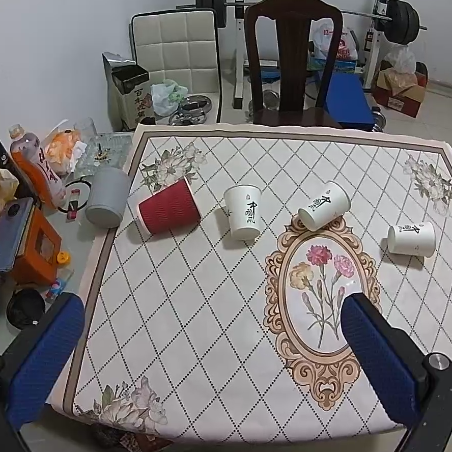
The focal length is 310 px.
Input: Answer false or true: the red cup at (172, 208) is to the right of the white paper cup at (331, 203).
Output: False.
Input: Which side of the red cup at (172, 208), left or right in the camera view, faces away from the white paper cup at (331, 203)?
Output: Left.
